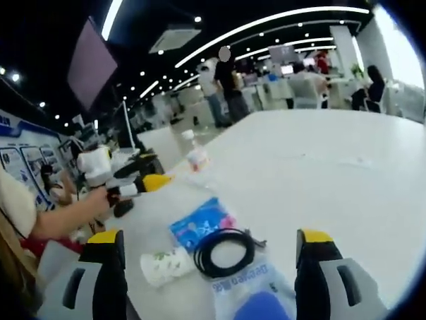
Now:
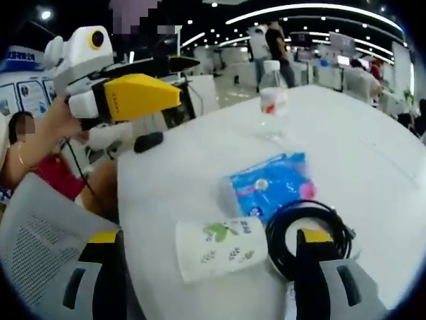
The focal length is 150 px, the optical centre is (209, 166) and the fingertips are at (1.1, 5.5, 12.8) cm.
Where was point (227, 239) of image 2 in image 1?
[164, 258]
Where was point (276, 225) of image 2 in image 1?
[201, 249]
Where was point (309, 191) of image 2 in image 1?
[227, 222]
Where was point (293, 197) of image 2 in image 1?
[214, 228]
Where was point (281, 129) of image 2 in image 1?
[212, 177]
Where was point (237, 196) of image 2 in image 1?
[175, 236]
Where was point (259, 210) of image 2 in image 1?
[191, 242]
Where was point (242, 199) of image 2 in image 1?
[180, 237]
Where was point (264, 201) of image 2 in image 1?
[194, 235]
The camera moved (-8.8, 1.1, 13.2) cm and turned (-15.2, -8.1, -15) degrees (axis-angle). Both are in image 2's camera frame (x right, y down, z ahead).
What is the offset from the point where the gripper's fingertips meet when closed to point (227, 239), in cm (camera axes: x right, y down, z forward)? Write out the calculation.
Match in image 1: (164, 258)
Lens distortion: too large to triangulate
Estimated depth ≈ 11.7 cm
Right of the camera ≈ 1.6 cm
Down from the camera ≈ 6.2 cm
From the fingertips = (right, down, depth) - fingertips = (1.6, 6.2, 11.7) - (1.1, 5.5, 12.8) = (0.5, 0.7, -1.1) cm
Is that point where the fingertips would close? yes
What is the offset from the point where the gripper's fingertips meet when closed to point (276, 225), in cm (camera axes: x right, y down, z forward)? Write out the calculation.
Match in image 1: (201, 249)
Lens distortion: too large to triangulate
Estimated depth ≈ 16.2 cm
Right of the camera ≈ 8.4 cm
Down from the camera ≈ 7.3 cm
From the fingertips = (right, down, depth) - fingertips = (8.4, 7.3, 16.2) - (1.1, 5.5, 12.8) = (7.3, 1.8, 3.4) cm
Is that point where the fingertips would close? no
